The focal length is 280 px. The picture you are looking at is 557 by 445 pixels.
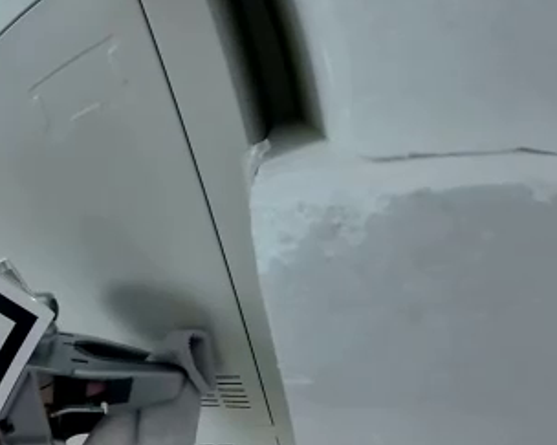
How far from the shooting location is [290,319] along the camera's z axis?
0.102 m

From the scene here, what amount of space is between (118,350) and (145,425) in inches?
2.64

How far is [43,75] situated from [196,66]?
0.098 metres

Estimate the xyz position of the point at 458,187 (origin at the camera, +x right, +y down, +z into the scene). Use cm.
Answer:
(5.4, -1.3, 8.1)

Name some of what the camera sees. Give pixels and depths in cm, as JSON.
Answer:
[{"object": "door", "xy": [63, 149], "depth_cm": 15.2}, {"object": "small louvre vent", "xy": [231, 389], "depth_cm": 23.8}]

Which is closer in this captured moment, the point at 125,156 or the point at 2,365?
the point at 2,365

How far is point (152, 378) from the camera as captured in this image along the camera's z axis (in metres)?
0.160

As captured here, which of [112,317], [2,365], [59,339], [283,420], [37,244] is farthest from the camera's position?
[283,420]

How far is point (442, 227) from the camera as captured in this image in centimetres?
8.6

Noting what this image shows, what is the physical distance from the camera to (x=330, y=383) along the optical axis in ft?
0.380

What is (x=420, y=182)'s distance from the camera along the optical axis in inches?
3.39

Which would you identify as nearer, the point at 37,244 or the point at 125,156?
the point at 125,156

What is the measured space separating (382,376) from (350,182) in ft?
0.285

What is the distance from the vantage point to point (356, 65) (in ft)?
0.321

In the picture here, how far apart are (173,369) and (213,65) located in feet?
0.673

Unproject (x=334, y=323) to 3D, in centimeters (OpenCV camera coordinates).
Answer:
(2.2, 3.7, 10.1)

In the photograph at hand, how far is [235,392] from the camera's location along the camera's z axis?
24.0 cm

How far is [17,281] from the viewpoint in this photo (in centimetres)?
19.1
